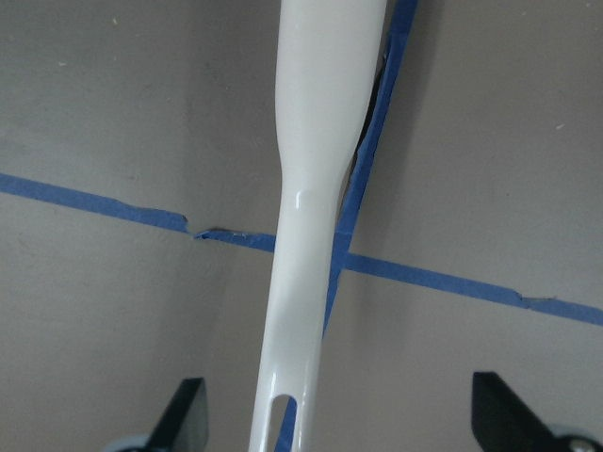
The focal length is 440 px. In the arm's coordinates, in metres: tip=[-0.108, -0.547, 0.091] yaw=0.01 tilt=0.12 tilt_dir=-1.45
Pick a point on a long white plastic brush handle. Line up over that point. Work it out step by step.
Long white plastic brush handle: at (330, 38)
Where the gripper would land: (323, 294)
Gap right in the image ≈ 0.000 m
Gap up in the image ≈ 0.123 m
Image right, in the arm's axes = (cos(yaw), sin(yaw)) = (cos(0.01), sin(0.01)) = (1.000, 0.010)
Image up, in the arm's axes = (-sin(yaw), cos(yaw)) = (-0.010, 1.000)
Move = gap right × image right + gap up × image up = 0.000 × (1.000, 0.010) + 0.123 × (-0.010, 1.000) = (-0.001, 0.123) m
New position = tip + move = (-0.108, -0.547) + (-0.001, 0.123) = (-0.109, -0.424) m
Distance to move = √((-0.001)² + 0.123²) = 0.123 m
Lined up before moving (within 0.02 m)? 0.123 ≥ 0.02, so no
